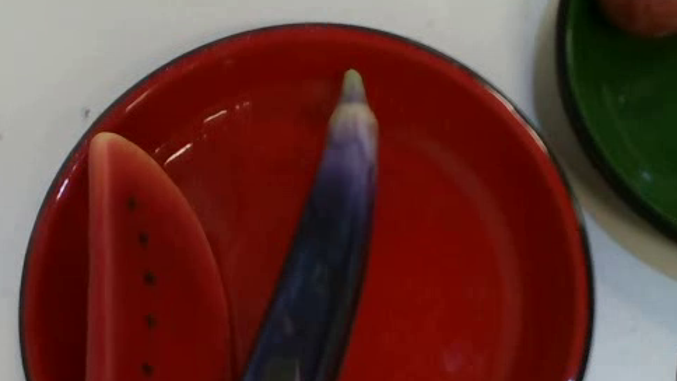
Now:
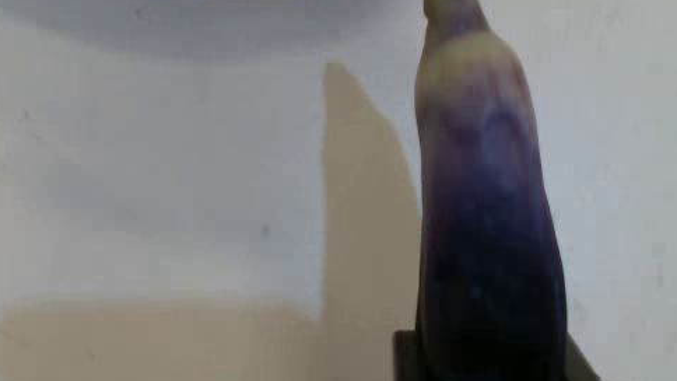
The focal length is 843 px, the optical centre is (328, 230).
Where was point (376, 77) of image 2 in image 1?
out of view
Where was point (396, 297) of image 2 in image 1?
out of view
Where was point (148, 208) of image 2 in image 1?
out of view
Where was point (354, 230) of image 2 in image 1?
out of view
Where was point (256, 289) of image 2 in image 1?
out of view
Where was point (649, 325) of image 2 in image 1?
out of view
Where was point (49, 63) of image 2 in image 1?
out of view
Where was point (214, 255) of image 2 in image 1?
out of view
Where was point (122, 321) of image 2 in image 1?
out of view
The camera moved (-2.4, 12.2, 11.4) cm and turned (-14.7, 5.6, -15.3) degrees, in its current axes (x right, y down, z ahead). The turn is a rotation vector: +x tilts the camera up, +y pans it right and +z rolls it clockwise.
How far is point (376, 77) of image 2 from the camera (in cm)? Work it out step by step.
In image 1: out of view, so can't triangulate
Depth by eye ≈ 26.2 cm
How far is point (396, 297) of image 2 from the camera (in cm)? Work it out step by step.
In image 1: out of view, so can't triangulate
Depth by eye ≈ 25.8 cm
